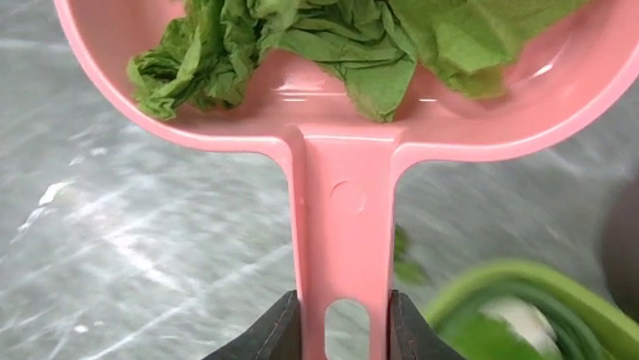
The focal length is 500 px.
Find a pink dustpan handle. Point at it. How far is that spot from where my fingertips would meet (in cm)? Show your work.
Where the fingertips would meet: at (346, 303), depth ≈ 14.9 cm
Pink dustpan handle: at (342, 179), depth ≈ 12.8 cm
Forward = object depth − fingertip depth = 12.8 − 14.9 = -2.1 cm
Right of the fingertips ≈ 0.0 cm
Down from the fingertips ≈ -3.4 cm
Distance = √(forward² + right² + down²) = √((-2.1)² + 0.0² + (-3.4)²) = 4.0 cm
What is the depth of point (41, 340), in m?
0.400
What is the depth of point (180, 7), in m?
0.133
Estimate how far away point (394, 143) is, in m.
0.121
